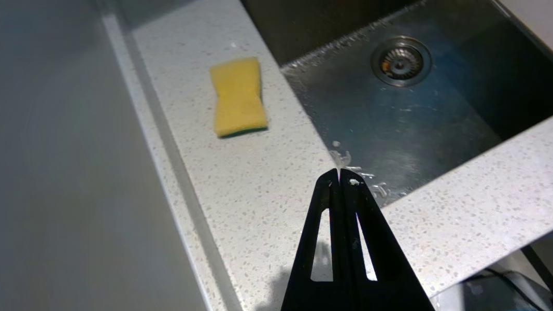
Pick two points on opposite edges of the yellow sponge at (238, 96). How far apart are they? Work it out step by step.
Actual size ≈ 5.4 cm
Endpoints: (216, 100), (260, 94)
Size in the image = √((260 - 216)² + (100 - 94)²) = 44 px
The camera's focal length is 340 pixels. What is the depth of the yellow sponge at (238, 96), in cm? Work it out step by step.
Distance = focal length × actual size / size in the image = 340 × 5.4 / 44 = 41.7 cm
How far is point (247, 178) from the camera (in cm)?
38.0
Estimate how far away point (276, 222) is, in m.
0.361
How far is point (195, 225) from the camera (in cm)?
33.1
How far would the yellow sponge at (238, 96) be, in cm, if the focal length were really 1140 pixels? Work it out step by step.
Distance = focal length × actual size / size in the image = 1140 × 5.4 / 44 = 139.9 cm
